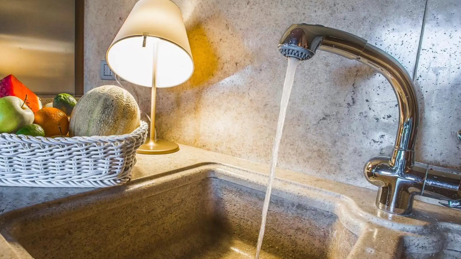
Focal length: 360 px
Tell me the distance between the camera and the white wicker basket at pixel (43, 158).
Approx. 64.6 cm

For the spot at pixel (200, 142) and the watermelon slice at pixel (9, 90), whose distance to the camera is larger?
The spot at pixel (200, 142)

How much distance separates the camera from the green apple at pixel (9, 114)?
Approx. 65.0 cm

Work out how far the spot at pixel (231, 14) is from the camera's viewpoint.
Approx. 96.5 cm

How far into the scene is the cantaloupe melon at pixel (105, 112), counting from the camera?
Approx. 71.7 cm

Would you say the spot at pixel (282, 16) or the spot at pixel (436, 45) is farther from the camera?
The spot at pixel (282, 16)

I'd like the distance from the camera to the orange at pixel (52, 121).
Approx. 72.3 cm

